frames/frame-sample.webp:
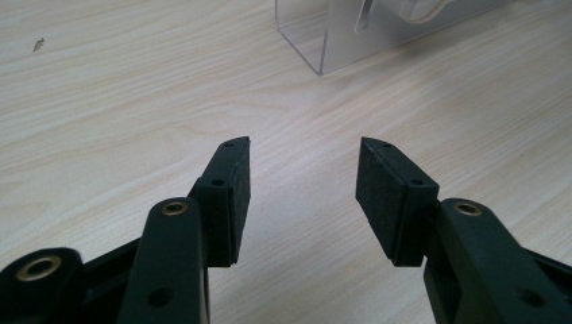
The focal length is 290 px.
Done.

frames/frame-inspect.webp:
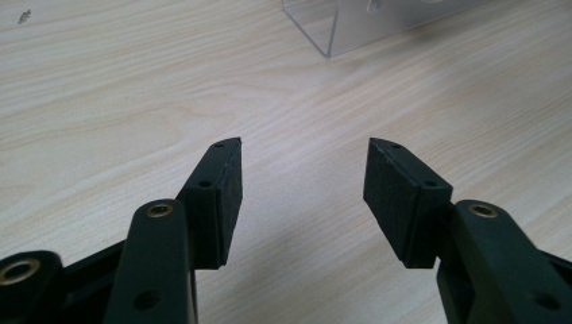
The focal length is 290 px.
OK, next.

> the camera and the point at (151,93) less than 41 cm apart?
yes
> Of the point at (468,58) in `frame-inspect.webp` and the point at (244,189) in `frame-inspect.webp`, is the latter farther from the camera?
no
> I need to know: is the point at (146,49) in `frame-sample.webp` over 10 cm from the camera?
yes
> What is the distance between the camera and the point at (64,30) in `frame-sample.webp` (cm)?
The camera is 23.2 cm from the point at (64,30) in `frame-sample.webp`.
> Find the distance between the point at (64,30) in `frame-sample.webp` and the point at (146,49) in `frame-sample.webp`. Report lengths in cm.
About 7.4 cm apart.
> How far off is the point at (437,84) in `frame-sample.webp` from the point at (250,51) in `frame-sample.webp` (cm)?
Just about 14.1 cm.
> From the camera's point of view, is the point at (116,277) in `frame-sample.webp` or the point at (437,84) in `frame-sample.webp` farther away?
The point at (437,84) in `frame-sample.webp` is farther.
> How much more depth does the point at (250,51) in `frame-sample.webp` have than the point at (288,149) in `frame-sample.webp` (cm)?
The gap is 4.6 cm.
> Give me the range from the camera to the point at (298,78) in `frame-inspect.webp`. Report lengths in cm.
Around 18.9 cm.
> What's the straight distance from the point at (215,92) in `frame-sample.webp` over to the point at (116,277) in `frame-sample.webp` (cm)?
Roughly 15.5 cm.
